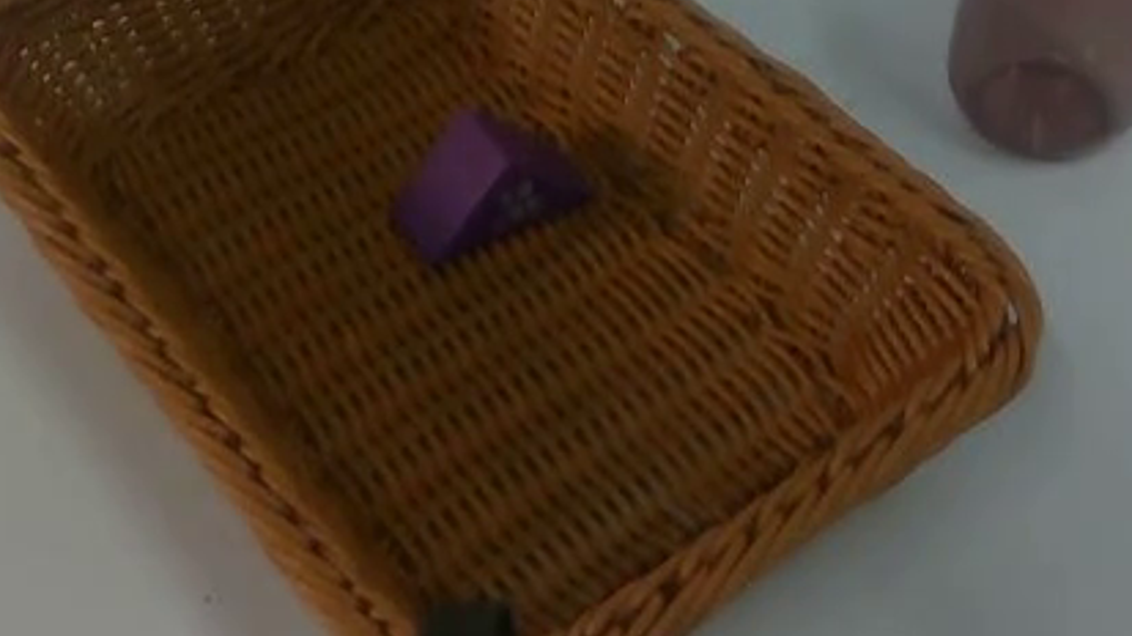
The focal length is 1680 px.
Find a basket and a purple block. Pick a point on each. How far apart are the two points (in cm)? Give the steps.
Basket: pixel (590, 420), depth ≈ 48.2 cm
Purple block: pixel (494, 179), depth ≈ 51.0 cm
Offset across the image ≈ 7.6 cm
Depth offset = 51.0 − 48.2 = 2.8 cm
Distance = √(offset across the image² + depth offset²) = √(7.6² + 2.8²) = 8.1 cm
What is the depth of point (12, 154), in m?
0.496
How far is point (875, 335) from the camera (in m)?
0.478
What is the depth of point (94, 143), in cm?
56.2
